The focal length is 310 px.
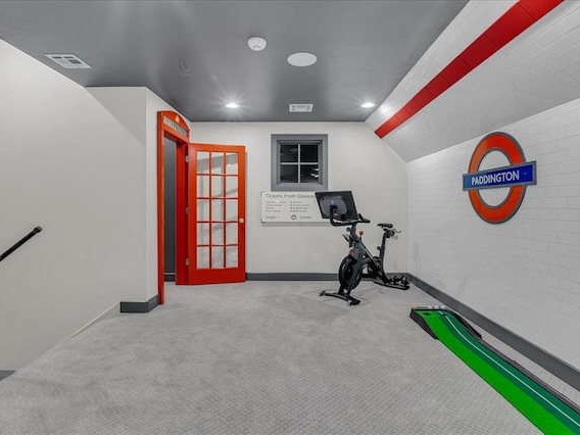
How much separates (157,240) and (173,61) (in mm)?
2090

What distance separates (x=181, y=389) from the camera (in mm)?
2052

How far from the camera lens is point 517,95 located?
244cm

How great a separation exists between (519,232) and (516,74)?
4.27ft

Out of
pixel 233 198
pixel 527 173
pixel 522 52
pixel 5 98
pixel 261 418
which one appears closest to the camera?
pixel 261 418

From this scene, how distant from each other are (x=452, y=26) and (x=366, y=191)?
2920mm

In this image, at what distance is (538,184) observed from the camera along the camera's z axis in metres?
2.43

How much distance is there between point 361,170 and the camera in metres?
5.11

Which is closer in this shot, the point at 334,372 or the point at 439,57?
the point at 334,372

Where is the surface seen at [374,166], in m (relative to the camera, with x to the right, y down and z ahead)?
(1.41, -0.85, 5.10)

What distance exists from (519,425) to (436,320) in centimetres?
144

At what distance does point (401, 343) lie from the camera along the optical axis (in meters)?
2.74

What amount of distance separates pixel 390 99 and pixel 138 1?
2.98 m

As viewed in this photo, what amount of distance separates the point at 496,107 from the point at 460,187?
3.52ft

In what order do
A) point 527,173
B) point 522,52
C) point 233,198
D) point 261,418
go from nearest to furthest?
1. point 261,418
2. point 522,52
3. point 527,173
4. point 233,198

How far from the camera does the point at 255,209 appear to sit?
5.13 m

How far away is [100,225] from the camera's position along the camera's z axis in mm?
3631

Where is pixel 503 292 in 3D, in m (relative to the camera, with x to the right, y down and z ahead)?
(1.99, 0.70, 2.83)

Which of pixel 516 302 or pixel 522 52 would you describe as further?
pixel 516 302

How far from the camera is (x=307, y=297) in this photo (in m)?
4.16

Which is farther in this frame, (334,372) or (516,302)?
(516,302)

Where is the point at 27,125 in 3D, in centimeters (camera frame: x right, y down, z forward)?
(-299, -105, 350)

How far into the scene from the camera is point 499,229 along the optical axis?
290 cm
